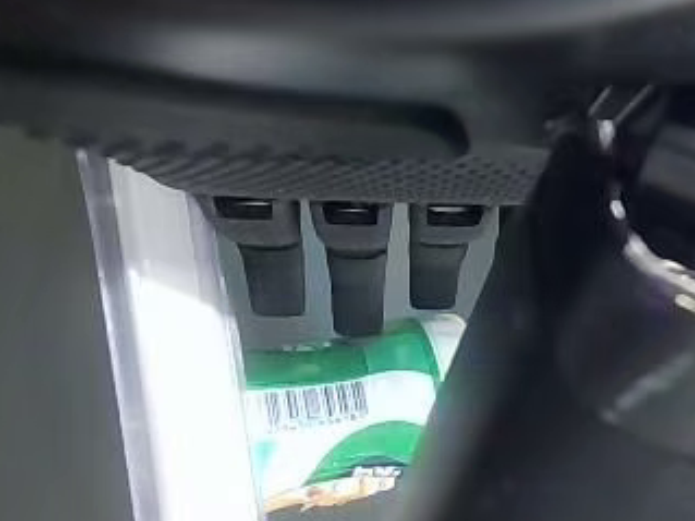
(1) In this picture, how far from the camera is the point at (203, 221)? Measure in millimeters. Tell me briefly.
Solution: I'd say 142 mm.
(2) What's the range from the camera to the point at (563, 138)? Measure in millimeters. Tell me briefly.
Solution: I'd say 60 mm.
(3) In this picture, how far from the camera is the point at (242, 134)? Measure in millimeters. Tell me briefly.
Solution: Estimated at 66 mm.
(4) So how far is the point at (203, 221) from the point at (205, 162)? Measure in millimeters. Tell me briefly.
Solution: It's about 68 mm.
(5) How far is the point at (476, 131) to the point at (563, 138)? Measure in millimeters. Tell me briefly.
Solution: ~8 mm
